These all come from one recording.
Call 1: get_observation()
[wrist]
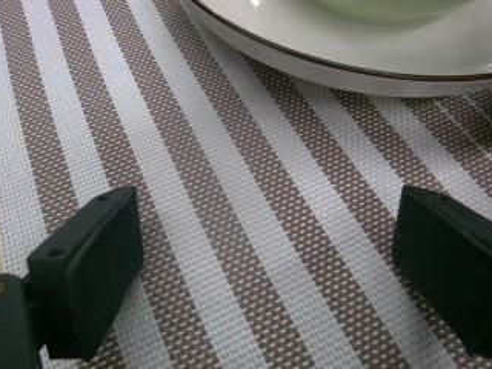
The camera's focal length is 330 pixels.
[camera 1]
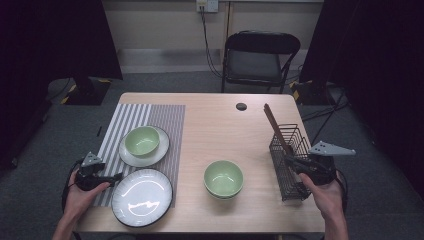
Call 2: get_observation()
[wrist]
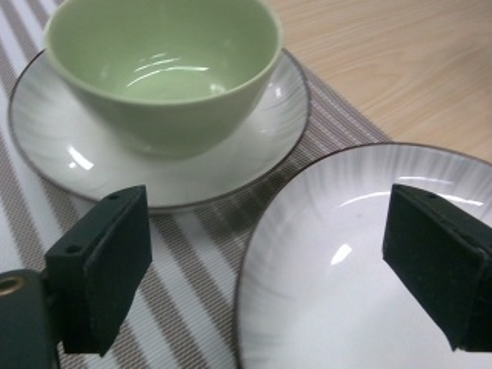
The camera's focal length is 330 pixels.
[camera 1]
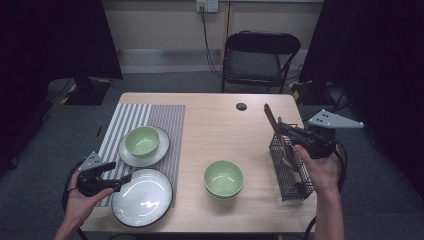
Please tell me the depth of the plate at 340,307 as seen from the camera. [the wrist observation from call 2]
~6.4 inches
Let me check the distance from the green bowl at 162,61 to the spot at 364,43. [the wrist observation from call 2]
~7.7 inches
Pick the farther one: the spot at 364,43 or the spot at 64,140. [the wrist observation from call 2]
The spot at 364,43
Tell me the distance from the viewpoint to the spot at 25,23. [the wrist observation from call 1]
~5.8 inches
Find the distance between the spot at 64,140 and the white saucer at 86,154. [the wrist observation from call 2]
~0.6 inches
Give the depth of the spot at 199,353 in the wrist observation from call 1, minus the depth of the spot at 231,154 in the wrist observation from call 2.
-5.2 inches
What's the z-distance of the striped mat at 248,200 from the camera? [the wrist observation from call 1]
~4.4 inches
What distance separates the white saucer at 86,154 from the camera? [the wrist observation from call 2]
~8.3 inches
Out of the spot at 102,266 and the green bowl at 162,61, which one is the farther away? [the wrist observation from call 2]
The green bowl at 162,61
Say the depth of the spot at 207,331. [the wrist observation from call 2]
~6.3 inches
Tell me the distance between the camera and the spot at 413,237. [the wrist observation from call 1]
~3.3 inches
